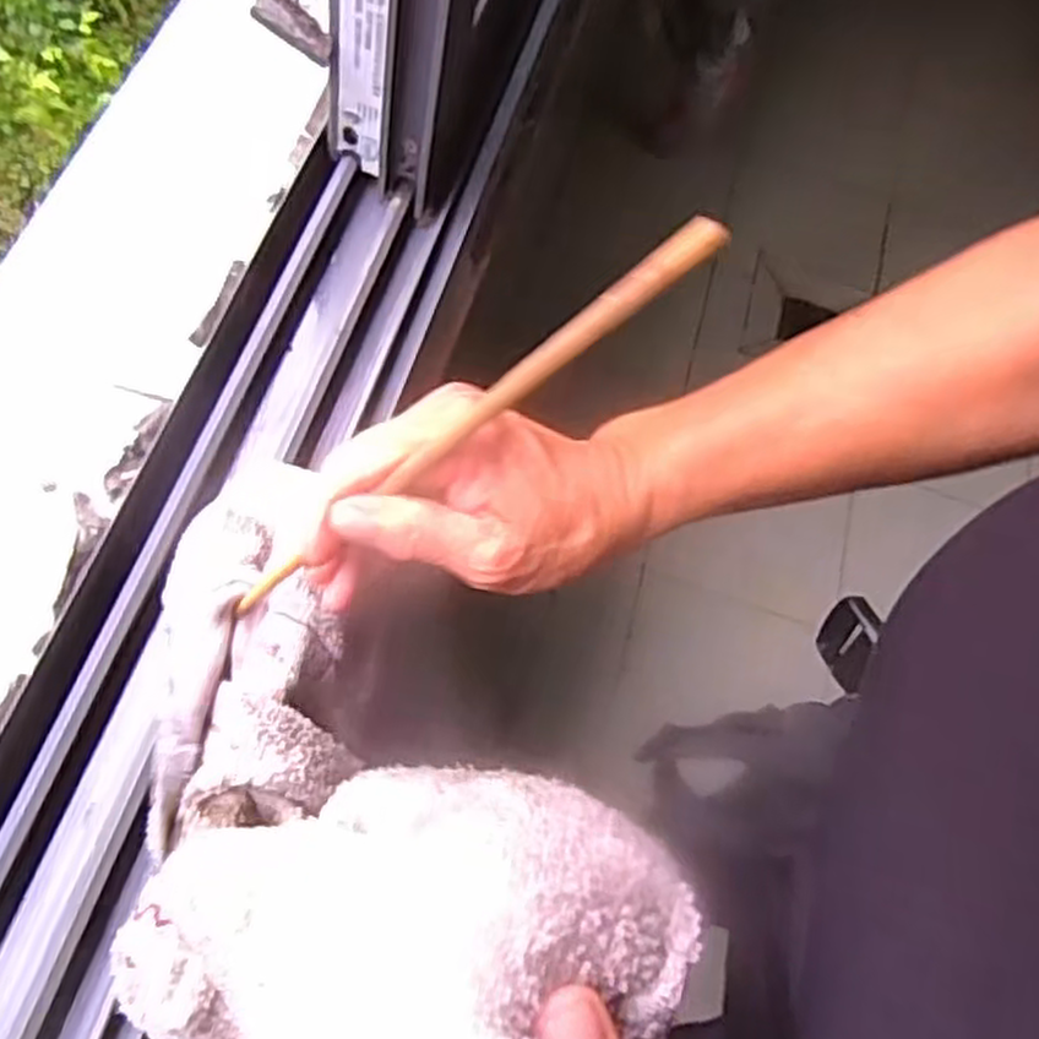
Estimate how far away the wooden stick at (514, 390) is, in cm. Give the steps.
Opposite edges: (235, 610), (718, 223)
Physical size ≈ 20.4 cm
Apparent size = √((718 − 235)² + (610 − 223)²) = 619 px
Focal length ≈ 910 px
Distance from the camera = focal length × physical size ÷ apparent size = 910 × 20.4 ÷ 619 = 30.0 cm
